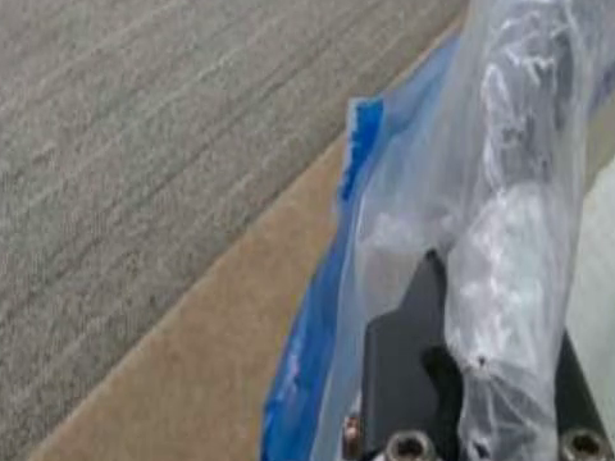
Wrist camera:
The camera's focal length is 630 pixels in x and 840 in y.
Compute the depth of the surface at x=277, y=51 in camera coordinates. 78.1 centimetres.
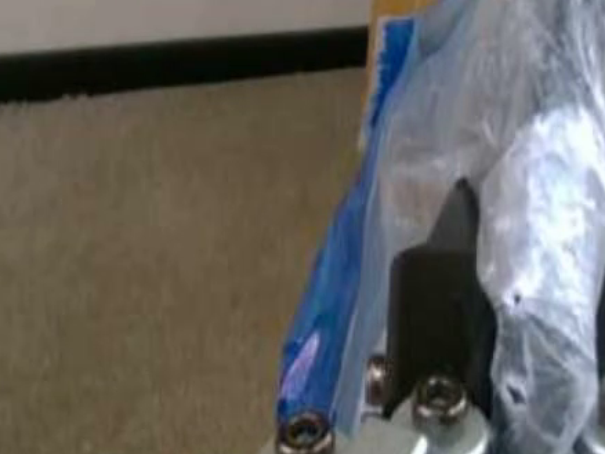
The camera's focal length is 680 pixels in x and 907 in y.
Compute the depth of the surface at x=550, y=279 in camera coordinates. 9.4 centimetres.
